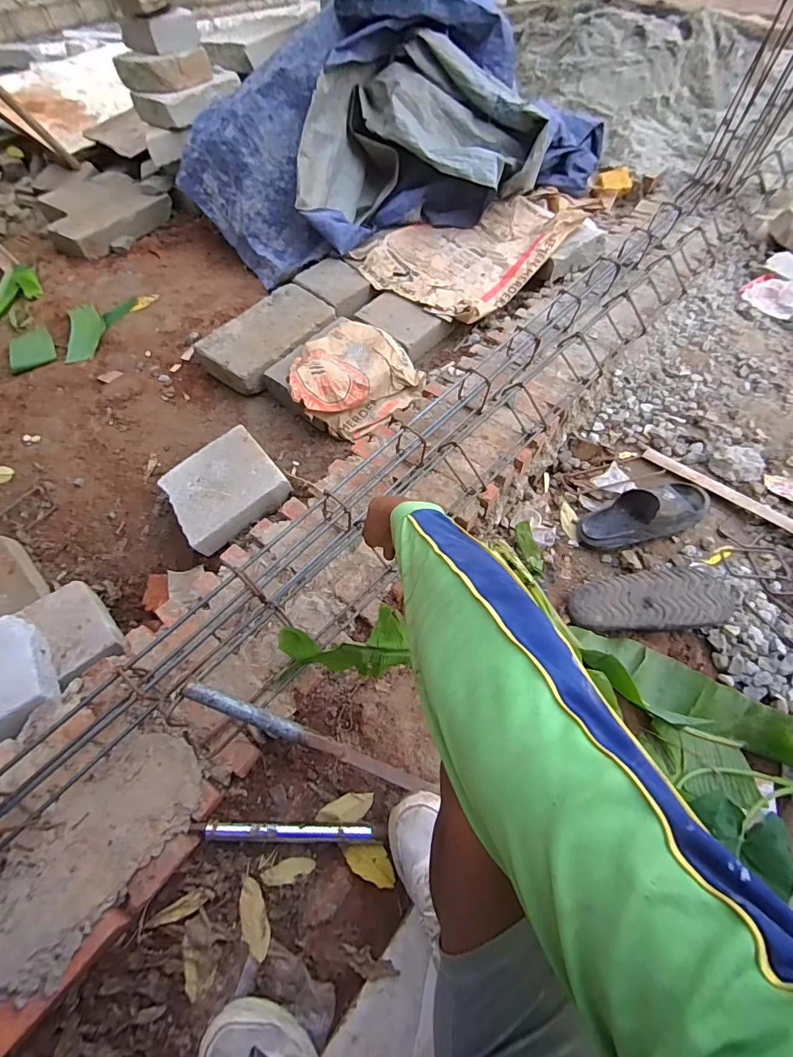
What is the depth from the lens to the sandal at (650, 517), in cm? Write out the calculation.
Edge pixels: (576, 533), (709, 497)
Physical size across the line of sight ~ 30.4 cm
Size in pixels = sqrt((709 - 576)**2 + (533 - 497)**2) = 138 px
Focal length ~ 440 px
Depth = focal length * physical size / size in pixels = 440 * 30.4 / 138 = 96.9 cm
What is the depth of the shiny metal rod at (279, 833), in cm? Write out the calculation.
Edge pixels: (201, 832), (376, 835)
Physical size across the line of sight ~ 25.3 cm
Size in pixels = sqrt((376 - 201)**2 + (835 - 832)**2) = 175 px
Depth = focal length * physical size / size in pixels = 440 * 25.3 / 175 = 63.6 cm
